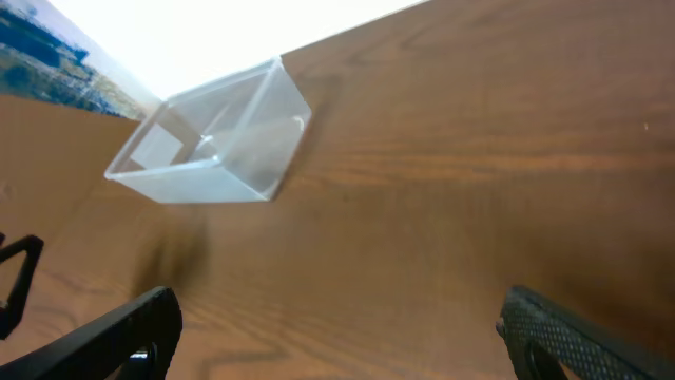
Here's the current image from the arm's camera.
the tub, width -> 31.0 centimeters
